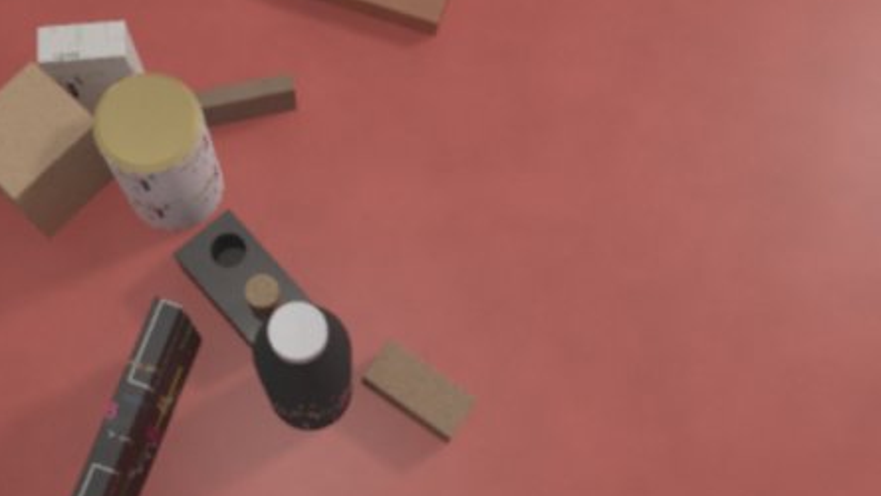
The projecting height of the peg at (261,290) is 42 millimetres.
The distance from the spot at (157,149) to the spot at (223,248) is 121 millimetres.
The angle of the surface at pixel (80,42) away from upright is 90 deg.
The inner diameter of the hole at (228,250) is 24 millimetres.
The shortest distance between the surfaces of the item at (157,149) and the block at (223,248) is 14 millimetres.
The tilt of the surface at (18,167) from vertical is 90 deg.
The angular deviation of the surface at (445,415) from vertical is 89 deg.
